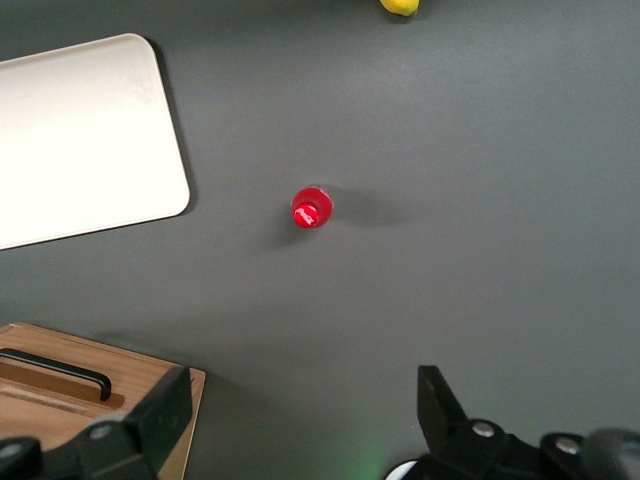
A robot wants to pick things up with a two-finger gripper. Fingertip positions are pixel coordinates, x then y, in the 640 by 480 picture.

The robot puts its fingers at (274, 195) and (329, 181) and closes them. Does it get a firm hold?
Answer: No

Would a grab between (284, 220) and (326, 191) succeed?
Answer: Yes

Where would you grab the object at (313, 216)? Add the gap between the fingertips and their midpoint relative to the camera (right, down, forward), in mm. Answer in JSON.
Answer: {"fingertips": [[287, 198], [329, 218]], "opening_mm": 54, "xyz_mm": [-18, -37, 447]}

